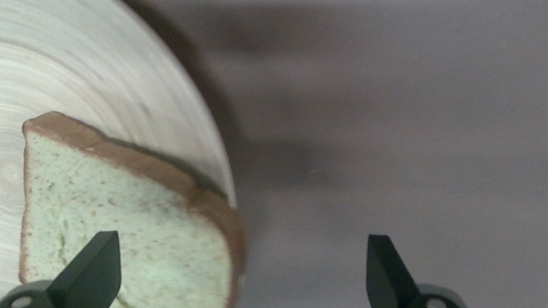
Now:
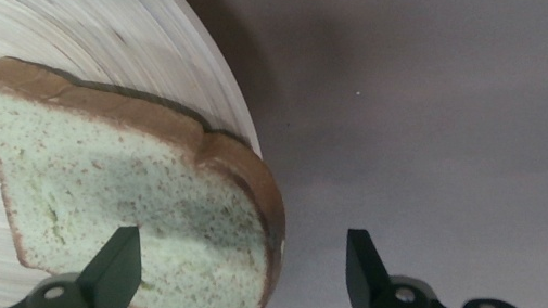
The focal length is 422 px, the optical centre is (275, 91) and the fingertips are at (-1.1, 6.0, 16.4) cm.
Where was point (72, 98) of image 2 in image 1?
[103, 149]
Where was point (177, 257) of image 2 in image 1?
[160, 282]
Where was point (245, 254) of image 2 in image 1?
[214, 281]
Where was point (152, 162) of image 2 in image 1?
[156, 203]
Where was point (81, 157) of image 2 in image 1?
[101, 194]
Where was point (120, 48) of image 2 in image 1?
[144, 117]
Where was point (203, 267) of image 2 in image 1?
[178, 291]
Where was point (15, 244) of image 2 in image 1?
[20, 262]
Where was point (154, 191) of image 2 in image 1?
[153, 226]
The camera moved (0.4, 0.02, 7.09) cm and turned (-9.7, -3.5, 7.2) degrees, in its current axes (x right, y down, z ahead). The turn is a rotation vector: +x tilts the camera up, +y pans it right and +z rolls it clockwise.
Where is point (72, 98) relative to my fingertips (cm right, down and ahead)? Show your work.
Match in image 1: (103, 149)
Lens distortion: small
Corrected for the turn = (103, 149) rotated by (9.7, 3.5, -7.2) degrees = (138, 96)
Shift in x = 138 − 72 = 66 px
Pixels from centre = 138 − 275 = -137 px
Depth = (focal length × move right − pixels from centre × move ahead) ÷ shift = (422 × 0.4 − (-137) × 7.09) ÷ 66 = (168.8 − (-971.33)) ÷ 66 = 1140.13 ÷ 66 = 17.3 cm
Right of the camera = (x − centre x) × depth ÷ focal length = (72 − 275) × 17.3 ÷ 422 = -8.3 cm
Down from the camera = (y − centre y) × depth ÷ focal length = (98 − 91) × 17.3 ÷ 422 = 0.3 cm
From the fingertips = (right, down, depth) − fingertips = (-8.3, 0.3, 17.3) − (-1.1, 6.0, 16.4) = (-7.2, -5.7, 0.9) cm
Is that point where the fingertips would close? no
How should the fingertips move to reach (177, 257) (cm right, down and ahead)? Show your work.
Match in image 1: (160, 282)
Lens distortion: small
Corrected for the turn = (160, 282) rotated by (9.7, 3.5, -7.2) degrees = (212, 210)
Shift in y = 210 − 257 = -47 px
Pixels from centre = 210 − 91 = 119 px
Depth = (focal length × move down − pixels from centre × move ahead) ÷ shift = (422 × 0.02 − 119 × 7.09) ÷ (-47) = (8.44 − 843.71) ÷ (-47) = -835.27 ÷ (-47) = 17.8 cm
Right of the camera = (x − centre x) × depth ÷ focal length = (177 − 275) × 17.8 ÷ 422 = -4.1 cm
Down from the camera = (y − centre y) × depth ÷ focal length = (257 − 91) × 17.8 ÷ 422 = 7.0 cm
From the fingertips = (right, down, depth) − fingertips = (-4.1, 7.0, 17.8) − (-1.1, 6.0, 16.4) = (-3.0, 1.0, 1.4) cm
Is that point where the fingertips would close? maybe
